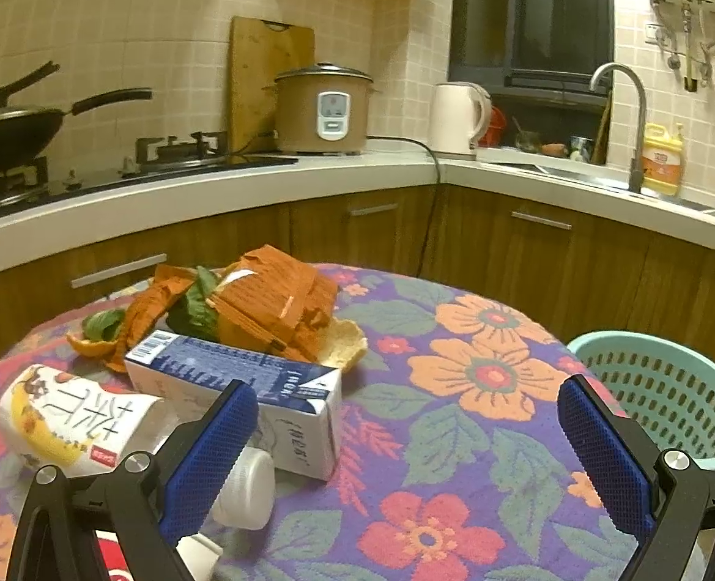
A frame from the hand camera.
How far away from the viewer does the milk carton at (298, 389) sit, in centimetres? Round it.

19

The basket at (662, 398) closer than the point at (485, 1)? Reply YES or NO.

YES

Find the depth of the point at (133, 484). In centimetres, please. Round it.

6

What's the depth of the point at (189, 277) in this frame, in centimetres? Round it.

28

Can you see whether the point at (405, 330) or the point at (451, 27) is farther from the camera?

point at (451, 27)

How far does the point at (546, 344) lie from the point of view of this shot, in centimetres? Round it.

31

